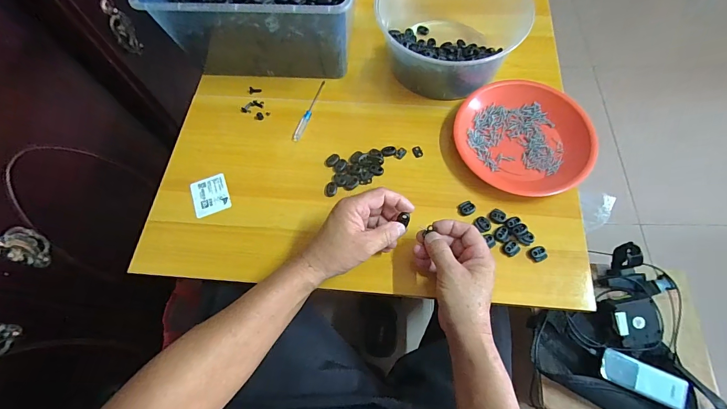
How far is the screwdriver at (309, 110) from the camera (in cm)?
56.1
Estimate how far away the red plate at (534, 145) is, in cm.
51.4
